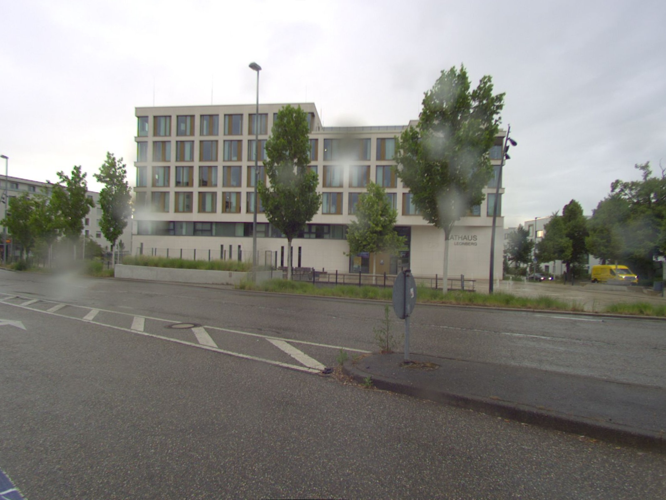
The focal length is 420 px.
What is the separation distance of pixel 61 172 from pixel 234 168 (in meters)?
27.4

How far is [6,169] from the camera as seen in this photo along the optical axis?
36.1 m

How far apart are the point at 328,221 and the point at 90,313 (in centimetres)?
4164

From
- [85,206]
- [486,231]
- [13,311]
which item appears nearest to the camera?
[13,311]

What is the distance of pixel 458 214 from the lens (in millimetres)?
15231

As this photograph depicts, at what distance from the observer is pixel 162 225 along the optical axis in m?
53.6

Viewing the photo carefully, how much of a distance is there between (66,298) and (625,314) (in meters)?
17.0

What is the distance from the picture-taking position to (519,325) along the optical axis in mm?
9208

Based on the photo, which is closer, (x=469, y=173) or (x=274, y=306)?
(x=274, y=306)

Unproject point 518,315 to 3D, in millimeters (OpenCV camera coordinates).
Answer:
(4706, 1619, 10951)

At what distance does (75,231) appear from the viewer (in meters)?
28.3

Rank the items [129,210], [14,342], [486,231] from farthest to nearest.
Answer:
[486,231] > [129,210] > [14,342]

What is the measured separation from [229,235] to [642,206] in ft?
172

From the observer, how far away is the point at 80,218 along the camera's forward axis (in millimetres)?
28310

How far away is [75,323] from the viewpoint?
29.0 ft

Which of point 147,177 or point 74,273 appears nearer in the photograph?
point 74,273

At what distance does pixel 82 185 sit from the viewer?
28.4 metres

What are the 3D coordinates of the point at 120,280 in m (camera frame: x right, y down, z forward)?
(-11.86, 1.66, 22.34)

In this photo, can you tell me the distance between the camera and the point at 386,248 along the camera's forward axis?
92.3 feet

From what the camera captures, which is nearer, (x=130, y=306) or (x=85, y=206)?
(x=130, y=306)

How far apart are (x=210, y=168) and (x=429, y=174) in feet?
143

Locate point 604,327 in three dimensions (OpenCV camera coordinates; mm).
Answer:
(5624, 1570, 9099)

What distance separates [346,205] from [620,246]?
27310mm
